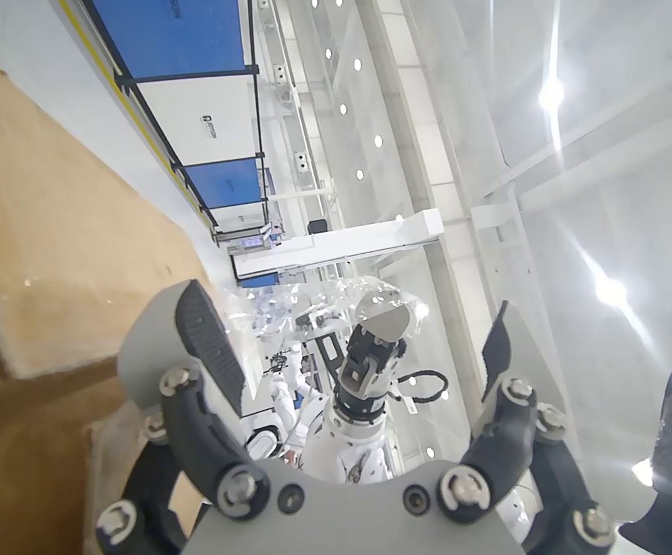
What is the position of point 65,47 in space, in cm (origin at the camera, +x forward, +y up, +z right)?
(170.4, 133.6, -157.9)

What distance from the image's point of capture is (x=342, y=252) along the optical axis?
289.83 inches

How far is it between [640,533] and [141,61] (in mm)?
3438

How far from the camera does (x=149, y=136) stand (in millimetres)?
3067

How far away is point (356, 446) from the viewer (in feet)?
1.142

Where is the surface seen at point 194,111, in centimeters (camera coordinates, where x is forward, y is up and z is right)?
(299.5, 162.9, -139.3)

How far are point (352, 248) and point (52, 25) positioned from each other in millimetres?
6187

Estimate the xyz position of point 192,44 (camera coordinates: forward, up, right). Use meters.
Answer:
(2.324, 1.793, -1.108)

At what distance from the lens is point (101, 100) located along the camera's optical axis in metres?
2.144

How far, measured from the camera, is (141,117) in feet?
9.420

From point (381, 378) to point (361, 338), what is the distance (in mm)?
63

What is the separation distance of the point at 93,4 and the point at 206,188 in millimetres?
2722

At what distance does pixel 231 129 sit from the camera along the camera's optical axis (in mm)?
3385

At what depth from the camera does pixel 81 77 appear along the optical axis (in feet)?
6.172

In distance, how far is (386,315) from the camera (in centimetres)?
29.3

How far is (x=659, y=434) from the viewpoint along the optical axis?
1.155ft
